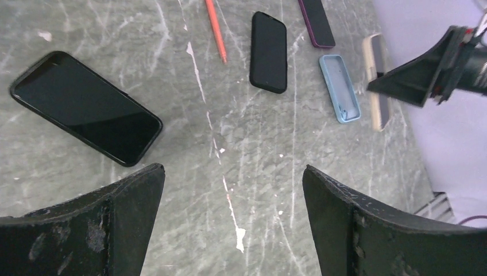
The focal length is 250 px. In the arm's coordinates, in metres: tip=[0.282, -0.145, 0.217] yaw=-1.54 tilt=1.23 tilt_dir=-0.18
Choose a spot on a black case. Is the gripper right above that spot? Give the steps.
Black case: at (51, 54)
Spot straight below the gripper: (157, 191)
Offset right in the image ≈ -0.138 m
Offset up in the image ≈ 0.146 m
Image right, in the arm's axes = (cos(yaw), sin(yaw)) = (cos(-1.54), sin(-1.54)) = (0.031, -1.000)
Image up, in the arm's axes = (-sin(yaw), cos(yaw)) = (1.000, 0.031)
Move = offset right × image right + offset up × image up = -0.138 × (0.031, -1.000) + 0.146 × (1.000, 0.031) = (0.142, 0.143) m
Goal = tip + move = (0.282, -0.145) + (0.142, 0.143) = (0.424, -0.002) m
Distance to move = √(0.142² + 0.143²) = 0.202 m
Lined up (within 0.02 m)? 0.202 ≥ 0.02, so no
